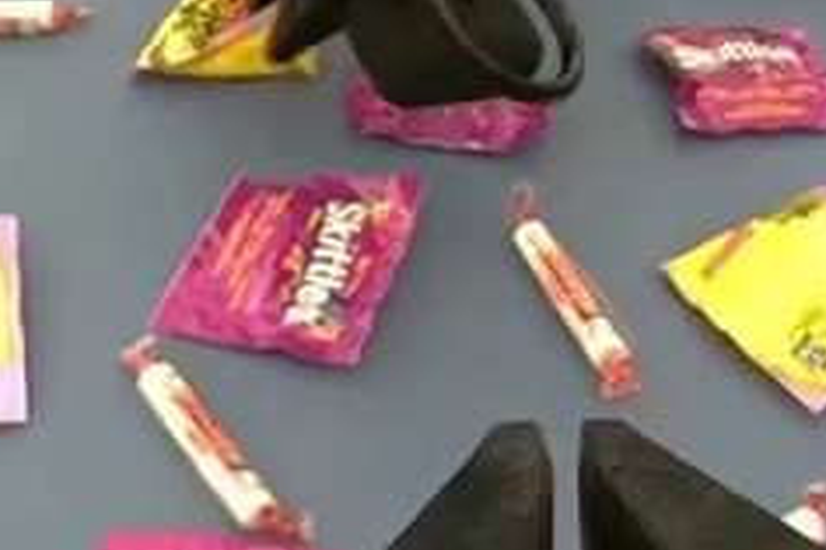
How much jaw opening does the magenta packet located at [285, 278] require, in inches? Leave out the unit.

2.8

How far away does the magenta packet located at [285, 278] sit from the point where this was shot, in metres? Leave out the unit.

0.388

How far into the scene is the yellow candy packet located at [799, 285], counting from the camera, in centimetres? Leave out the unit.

38.1

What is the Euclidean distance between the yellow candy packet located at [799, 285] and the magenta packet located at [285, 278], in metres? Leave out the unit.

0.174

